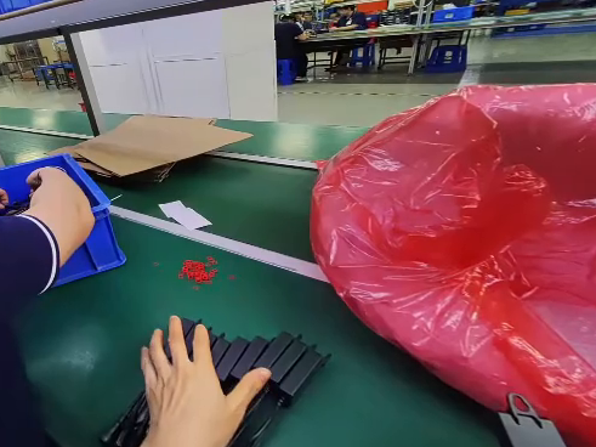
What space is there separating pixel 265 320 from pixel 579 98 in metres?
0.624

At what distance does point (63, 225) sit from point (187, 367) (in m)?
0.245

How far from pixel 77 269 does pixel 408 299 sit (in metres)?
0.454

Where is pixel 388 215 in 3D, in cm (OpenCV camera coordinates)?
(10.4, -2.0, 57.9)

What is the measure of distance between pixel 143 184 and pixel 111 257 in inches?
16.13

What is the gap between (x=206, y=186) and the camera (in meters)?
1.022

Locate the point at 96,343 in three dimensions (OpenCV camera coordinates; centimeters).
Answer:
(-26.3, 22.0, 50.2)

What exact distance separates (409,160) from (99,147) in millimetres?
837

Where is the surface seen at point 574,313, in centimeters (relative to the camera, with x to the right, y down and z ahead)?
(26.4, 11.3, 57.9)

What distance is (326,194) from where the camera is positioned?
0.635m

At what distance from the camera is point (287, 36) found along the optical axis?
15.470ft

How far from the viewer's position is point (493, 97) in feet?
2.403

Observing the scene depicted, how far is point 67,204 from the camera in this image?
442 mm

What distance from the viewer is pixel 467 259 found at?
0.517m

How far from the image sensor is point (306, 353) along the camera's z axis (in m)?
0.512

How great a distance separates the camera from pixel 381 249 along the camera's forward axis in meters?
0.554

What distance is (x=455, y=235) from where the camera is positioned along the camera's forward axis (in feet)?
1.628
